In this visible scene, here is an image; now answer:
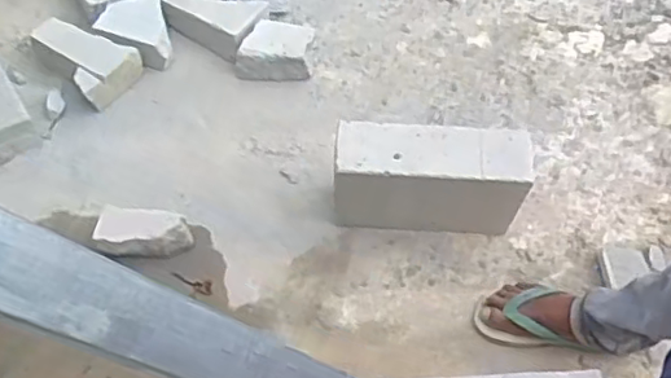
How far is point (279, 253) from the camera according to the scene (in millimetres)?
1266

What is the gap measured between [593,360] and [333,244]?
0.471 meters

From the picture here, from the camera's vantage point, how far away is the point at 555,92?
148.3 cm

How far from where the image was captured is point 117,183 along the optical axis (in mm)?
1323

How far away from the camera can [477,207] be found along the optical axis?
1.208 meters

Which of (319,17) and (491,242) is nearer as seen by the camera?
(491,242)

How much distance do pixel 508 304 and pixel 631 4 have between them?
848 mm

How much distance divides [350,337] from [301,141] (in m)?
0.411

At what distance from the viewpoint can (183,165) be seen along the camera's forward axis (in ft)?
4.428

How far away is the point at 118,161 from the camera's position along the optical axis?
134.4cm

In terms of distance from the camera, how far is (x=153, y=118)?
139.3cm

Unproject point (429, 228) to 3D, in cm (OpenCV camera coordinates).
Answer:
(16.5, 6.9, 128.2)

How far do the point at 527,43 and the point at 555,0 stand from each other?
5.85 inches

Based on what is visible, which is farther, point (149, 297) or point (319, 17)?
point (319, 17)

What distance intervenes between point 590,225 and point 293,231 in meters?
0.534

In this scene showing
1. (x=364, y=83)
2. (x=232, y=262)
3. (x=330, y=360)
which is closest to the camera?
(x=330, y=360)

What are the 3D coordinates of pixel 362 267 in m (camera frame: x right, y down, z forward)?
(0.046, 0.135, 1.259)

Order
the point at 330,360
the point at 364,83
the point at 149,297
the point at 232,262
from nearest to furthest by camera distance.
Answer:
the point at 149,297
the point at 330,360
the point at 232,262
the point at 364,83

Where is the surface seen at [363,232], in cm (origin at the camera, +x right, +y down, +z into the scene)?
(4.9, 7.7, 129.3)

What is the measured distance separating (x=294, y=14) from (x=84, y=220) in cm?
62.8

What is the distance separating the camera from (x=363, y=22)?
1.575 m

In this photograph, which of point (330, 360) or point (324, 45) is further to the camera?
point (324, 45)

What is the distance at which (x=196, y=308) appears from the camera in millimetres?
319
